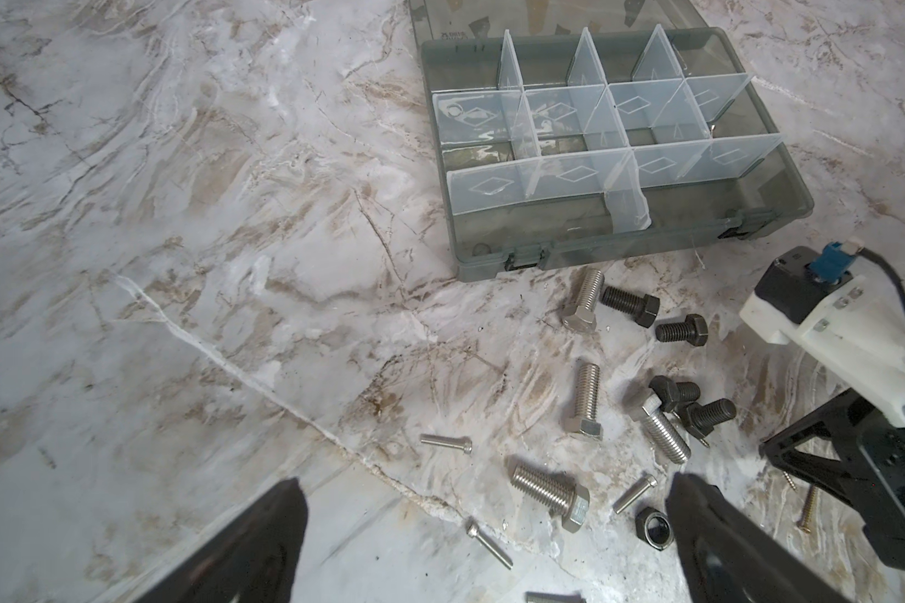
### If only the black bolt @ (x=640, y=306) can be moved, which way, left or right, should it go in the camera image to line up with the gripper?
left

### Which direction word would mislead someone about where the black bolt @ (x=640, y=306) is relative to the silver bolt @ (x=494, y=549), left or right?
left

